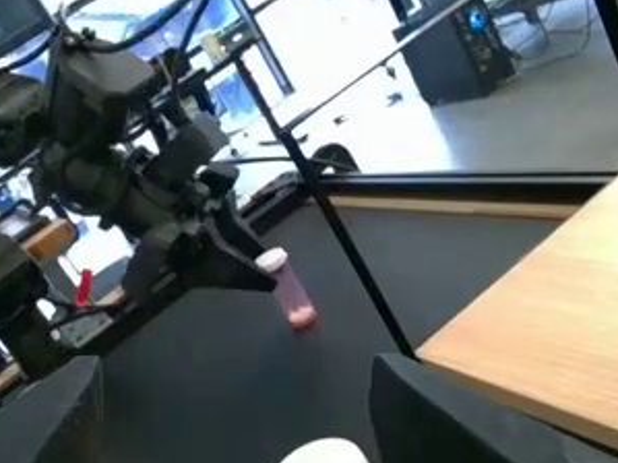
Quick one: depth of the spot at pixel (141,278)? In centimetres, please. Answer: The depth is 46.6 cm.
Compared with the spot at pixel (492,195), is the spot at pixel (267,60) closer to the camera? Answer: No
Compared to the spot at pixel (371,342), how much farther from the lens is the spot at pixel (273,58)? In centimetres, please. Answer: Approximately 333.2 cm.
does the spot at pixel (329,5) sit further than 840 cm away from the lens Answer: No
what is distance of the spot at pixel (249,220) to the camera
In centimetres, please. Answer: About 82.0 cm from the camera.
